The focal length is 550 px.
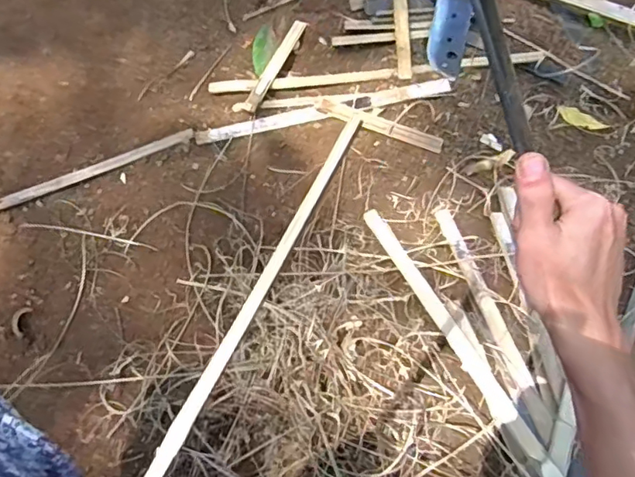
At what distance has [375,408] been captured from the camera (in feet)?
2.68

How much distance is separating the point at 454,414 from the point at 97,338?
1.859 feet

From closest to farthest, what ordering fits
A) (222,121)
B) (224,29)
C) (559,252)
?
(559,252), (222,121), (224,29)

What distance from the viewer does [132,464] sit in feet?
2.60

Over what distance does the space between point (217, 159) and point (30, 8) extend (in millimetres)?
642

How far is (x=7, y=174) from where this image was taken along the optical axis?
1.05 meters

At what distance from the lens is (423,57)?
1094 mm

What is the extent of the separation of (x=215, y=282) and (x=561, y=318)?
0.65 m

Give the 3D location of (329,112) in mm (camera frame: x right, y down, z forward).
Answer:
(23, -238, 1049)

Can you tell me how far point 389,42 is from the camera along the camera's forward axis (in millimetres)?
1110

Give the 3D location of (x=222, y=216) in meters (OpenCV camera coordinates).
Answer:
(-0.170, -0.040, 0.996)

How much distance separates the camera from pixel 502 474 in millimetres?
781

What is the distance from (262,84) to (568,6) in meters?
0.75

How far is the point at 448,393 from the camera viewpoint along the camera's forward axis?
0.83 m

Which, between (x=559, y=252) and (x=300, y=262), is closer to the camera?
(x=559, y=252)

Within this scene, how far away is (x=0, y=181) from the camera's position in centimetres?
104.5

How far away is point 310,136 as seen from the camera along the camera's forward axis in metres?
1.04

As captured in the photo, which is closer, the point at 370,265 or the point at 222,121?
the point at 370,265

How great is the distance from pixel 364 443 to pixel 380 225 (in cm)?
36.5

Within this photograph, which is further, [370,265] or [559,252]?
[370,265]

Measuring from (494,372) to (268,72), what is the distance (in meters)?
0.69

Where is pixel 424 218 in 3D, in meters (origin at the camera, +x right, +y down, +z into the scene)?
(0.189, -0.035, 0.979)

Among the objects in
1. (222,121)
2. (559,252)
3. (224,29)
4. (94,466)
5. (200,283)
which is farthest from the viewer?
(224,29)
